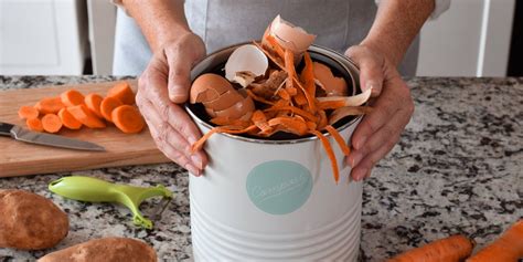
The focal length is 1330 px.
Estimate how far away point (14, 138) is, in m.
1.58
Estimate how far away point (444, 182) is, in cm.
150.6
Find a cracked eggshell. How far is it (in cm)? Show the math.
Location: (290, 35)
Edges: (270, 23), (308, 46)
Apparent span = √((308 - 270)² + (46 - 23)²) = 44 px
Actual span ≈ 4.1 cm
Distance from the camera = focal length · actual span / apparent span = 1330 · 4.1 / 44 = 123.9 cm
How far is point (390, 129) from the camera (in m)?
1.33
